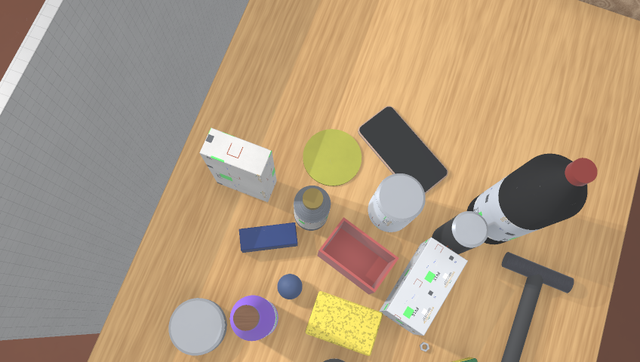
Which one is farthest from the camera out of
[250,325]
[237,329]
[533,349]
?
[533,349]

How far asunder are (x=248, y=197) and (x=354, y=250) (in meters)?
0.196

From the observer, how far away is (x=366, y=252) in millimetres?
905

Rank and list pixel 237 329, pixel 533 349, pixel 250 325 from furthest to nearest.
pixel 533 349
pixel 237 329
pixel 250 325

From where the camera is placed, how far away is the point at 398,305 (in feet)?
2.661

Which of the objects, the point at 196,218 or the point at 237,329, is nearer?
the point at 237,329

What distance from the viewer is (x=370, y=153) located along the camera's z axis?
0.950 m

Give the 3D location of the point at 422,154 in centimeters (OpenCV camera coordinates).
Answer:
(17.5, -4.6, 94.5)

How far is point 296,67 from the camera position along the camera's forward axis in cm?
98.4

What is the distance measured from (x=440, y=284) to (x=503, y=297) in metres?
0.148

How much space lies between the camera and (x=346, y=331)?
2.769 ft

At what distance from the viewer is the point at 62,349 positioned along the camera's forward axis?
5.004ft

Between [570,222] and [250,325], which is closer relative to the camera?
[250,325]

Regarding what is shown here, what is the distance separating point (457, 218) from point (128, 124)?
62.0cm

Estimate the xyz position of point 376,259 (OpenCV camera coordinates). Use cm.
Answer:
(9.3, 12.9, 90.3)

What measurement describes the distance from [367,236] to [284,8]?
0.456 metres

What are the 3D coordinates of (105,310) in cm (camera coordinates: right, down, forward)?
(-48.7, 29.4, 125.1)

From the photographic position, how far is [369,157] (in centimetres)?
94.8

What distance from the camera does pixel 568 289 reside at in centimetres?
88.3

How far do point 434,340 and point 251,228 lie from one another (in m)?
0.341

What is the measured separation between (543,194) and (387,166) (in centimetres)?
30.9

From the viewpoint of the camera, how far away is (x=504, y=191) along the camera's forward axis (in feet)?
2.480
